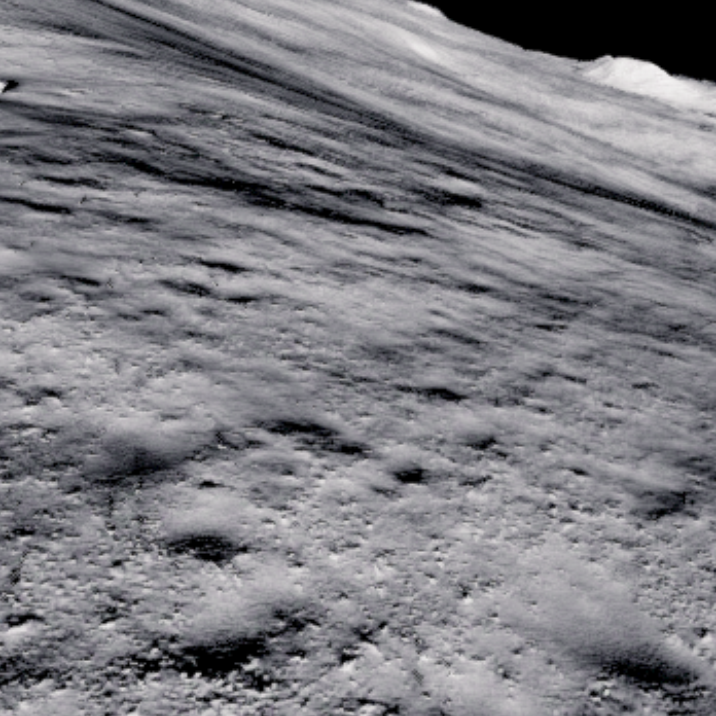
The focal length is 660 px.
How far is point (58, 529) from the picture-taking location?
5.45 metres

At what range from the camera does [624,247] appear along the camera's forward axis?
19988 millimetres

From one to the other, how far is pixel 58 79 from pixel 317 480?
18.4m

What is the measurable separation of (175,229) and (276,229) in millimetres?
1911

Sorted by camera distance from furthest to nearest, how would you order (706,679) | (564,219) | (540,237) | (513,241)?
(564,219) > (540,237) > (513,241) > (706,679)

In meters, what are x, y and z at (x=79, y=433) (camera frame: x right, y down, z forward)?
(-2.72, 0.74, 6.60)

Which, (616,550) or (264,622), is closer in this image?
(264,622)

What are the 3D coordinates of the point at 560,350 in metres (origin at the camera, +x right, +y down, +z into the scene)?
(3.49, -0.12, 11.10)

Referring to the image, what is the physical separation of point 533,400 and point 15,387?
6.45 metres

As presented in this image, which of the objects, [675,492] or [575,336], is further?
[575,336]

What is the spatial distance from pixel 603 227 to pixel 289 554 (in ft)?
63.7

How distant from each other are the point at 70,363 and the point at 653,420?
312 inches

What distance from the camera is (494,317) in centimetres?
1169

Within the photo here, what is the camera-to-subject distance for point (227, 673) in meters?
4.70

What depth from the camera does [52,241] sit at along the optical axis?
9.97 metres

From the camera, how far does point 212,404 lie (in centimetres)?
732

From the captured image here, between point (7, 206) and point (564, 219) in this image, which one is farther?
point (564, 219)

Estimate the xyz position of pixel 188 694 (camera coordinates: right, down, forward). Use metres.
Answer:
(-1.15, 2.30, 4.51)

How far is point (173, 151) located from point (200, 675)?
13.3m

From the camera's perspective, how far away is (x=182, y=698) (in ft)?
14.7

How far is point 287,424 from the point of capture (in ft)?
23.9

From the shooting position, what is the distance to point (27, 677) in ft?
14.4

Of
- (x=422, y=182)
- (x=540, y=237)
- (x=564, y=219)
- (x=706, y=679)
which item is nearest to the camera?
(x=706, y=679)
